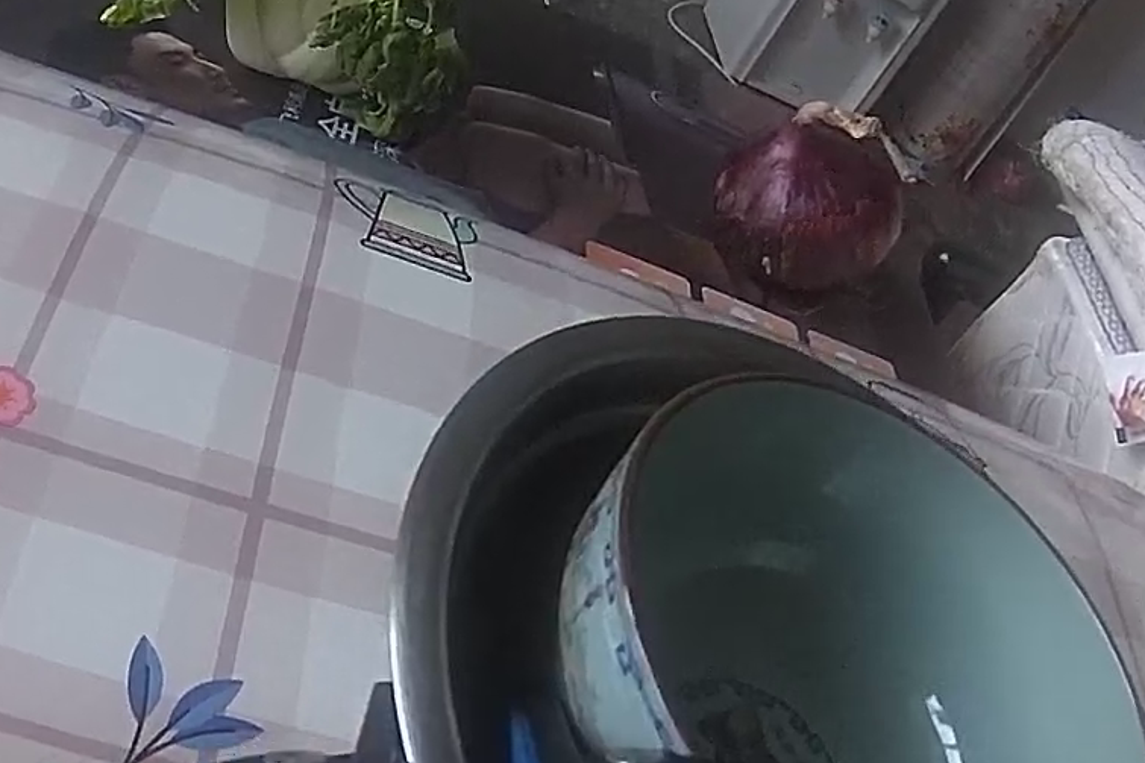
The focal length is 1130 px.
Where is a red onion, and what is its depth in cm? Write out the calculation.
Location: (806, 199)
Edge pixels: (770, 137), (848, 282)
Apparent size = √((848 - 770)² + (282 - 137)²) = 165 px
True size ≈ 8.2 cm
Distance from the camera = focal length · true size / apparent size = 1130 · 8.2 / 165 = 56.2 cm
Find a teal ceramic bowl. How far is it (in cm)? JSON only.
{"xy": [796, 589], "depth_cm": 20.1}
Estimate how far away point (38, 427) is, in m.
0.287
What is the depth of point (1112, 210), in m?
0.651
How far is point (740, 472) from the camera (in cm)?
19.7
